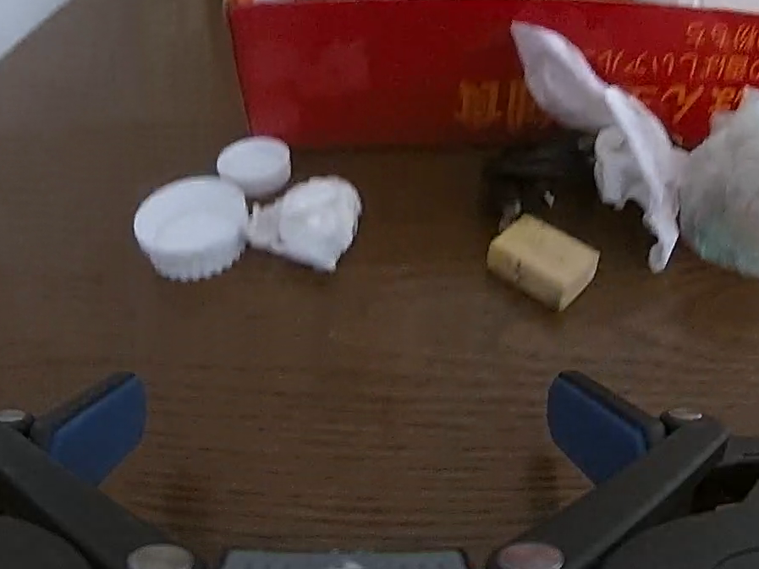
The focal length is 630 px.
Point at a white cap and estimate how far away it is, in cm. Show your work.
Pixel: (186, 226)
Edges: (139, 242), (247, 215)
Size in pixels = sqrt((247 - 139)**2 + (242 - 215)**2) = 111 px
Real size ~ 4.0 cm
Distance = focal length * real size / size in pixels = 630 * 4.0 / 111 = 22.7 cm
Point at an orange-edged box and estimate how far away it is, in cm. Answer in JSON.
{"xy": [332, 69], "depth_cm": 24.4}
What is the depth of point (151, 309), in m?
0.212
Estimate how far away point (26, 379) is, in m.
0.191
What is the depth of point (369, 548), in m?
0.143
